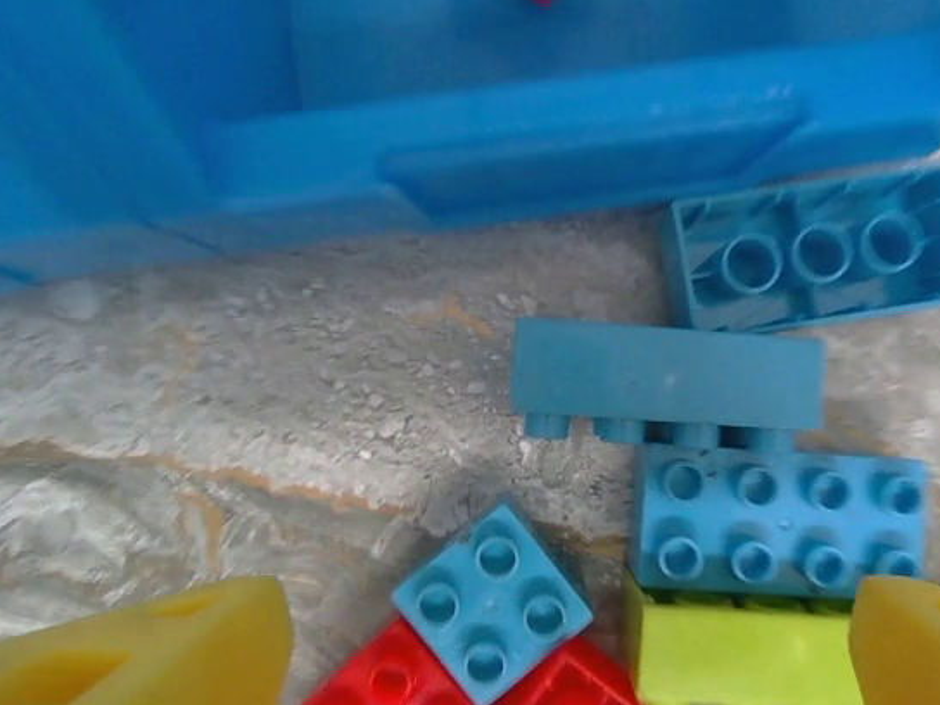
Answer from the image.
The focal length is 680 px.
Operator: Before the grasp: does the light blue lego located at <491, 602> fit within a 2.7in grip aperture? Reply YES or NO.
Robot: YES
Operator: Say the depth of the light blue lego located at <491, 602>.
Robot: I'd estimate 146mm.
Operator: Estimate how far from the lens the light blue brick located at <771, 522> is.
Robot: 149mm or so.
